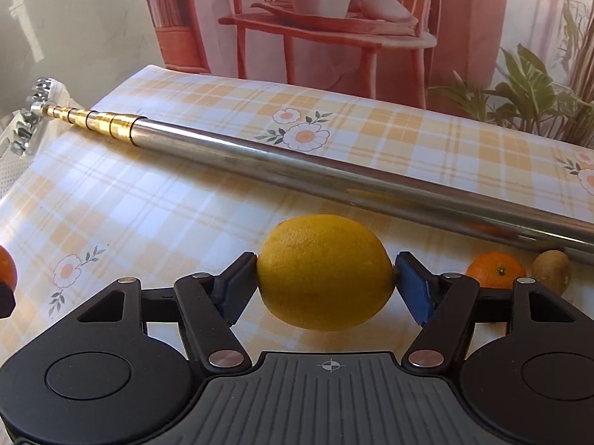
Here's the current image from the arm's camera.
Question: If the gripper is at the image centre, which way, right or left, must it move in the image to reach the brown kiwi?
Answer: Right

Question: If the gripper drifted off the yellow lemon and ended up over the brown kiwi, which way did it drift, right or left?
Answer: Right

